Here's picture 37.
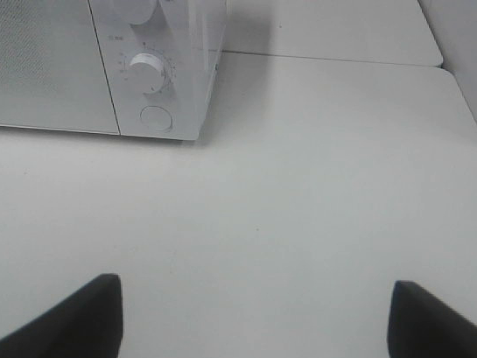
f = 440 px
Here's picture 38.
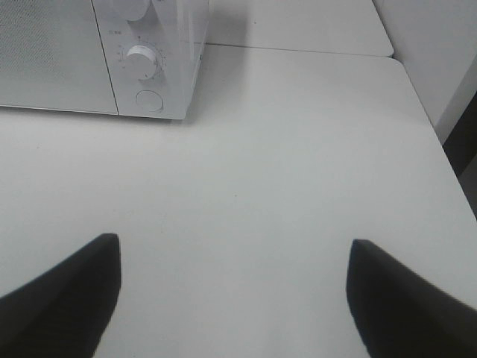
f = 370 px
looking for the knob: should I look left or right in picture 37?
left
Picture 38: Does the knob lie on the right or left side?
left
